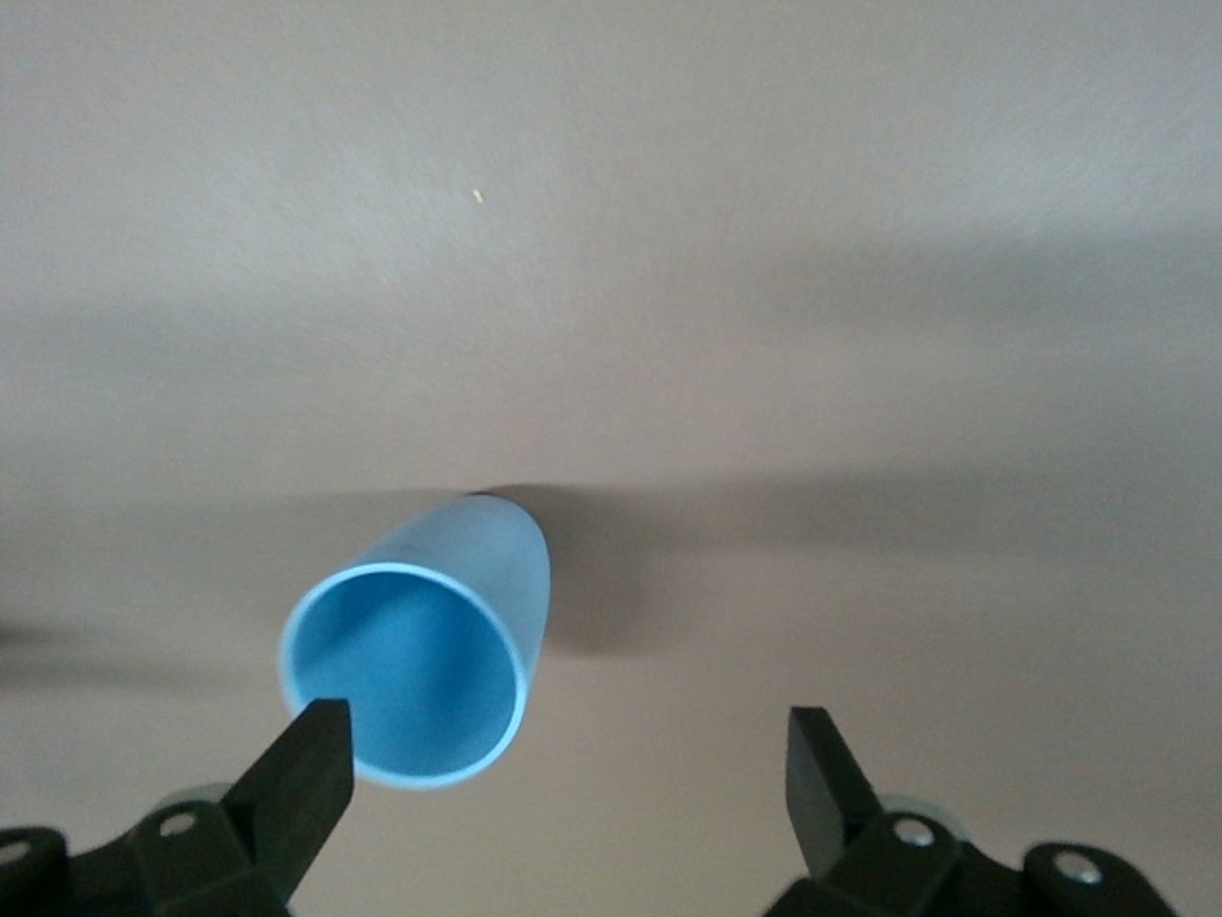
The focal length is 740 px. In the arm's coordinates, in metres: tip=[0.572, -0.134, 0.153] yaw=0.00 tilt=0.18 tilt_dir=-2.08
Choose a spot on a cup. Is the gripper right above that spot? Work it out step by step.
Cup: at (424, 660)
Spot straight below the gripper: (625, 520)
Offset right in the image ≈ -0.078 m
Offset up in the image ≈ -0.045 m
Image right, in the arm's axes = (cos(yaw), sin(yaw)) = (cos(0.00), sin(0.00)) = (1.000, 0.000)
Image up, in the arm's axes = (-sin(yaw), cos(yaw)) = (0.000, 1.000)
Move = offset right · image right + offset up · image up = -0.078 · (1.000, 0.000) + (-0.045) · (0.000, 1.000) = (-0.078, -0.045) m
New position = tip + move = (0.572, -0.134) + (-0.078, -0.045) = (0.494, -0.179) m
Length of the move = √((-0.078)² + (-0.045)²) = 0.090 m
Lined up (within 0.02 m)? 0.090 ≥ 0.02, so no
